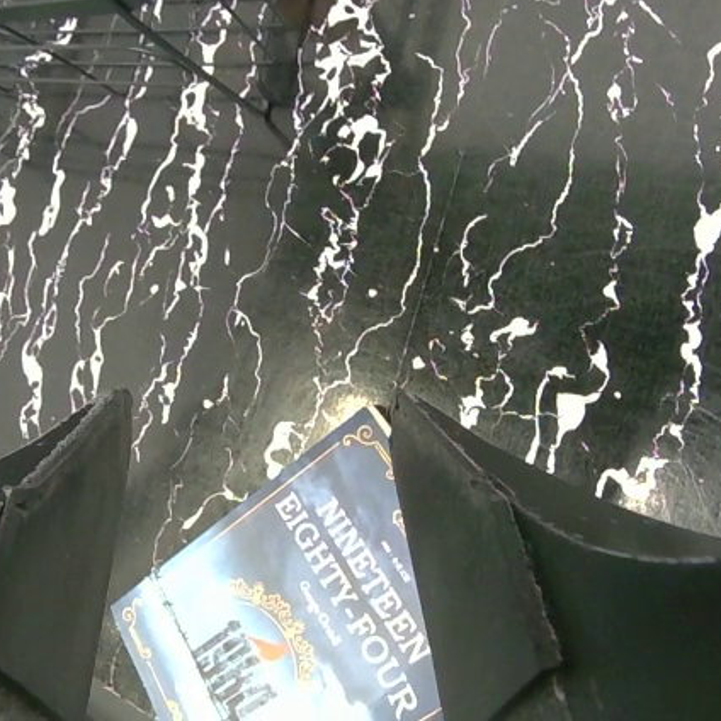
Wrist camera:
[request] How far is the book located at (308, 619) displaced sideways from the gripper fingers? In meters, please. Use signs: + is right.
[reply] +0.026
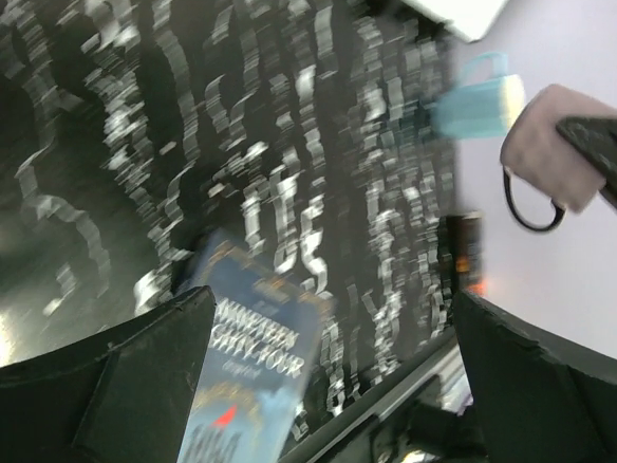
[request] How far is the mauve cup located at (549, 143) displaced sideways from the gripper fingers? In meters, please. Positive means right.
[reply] +0.175
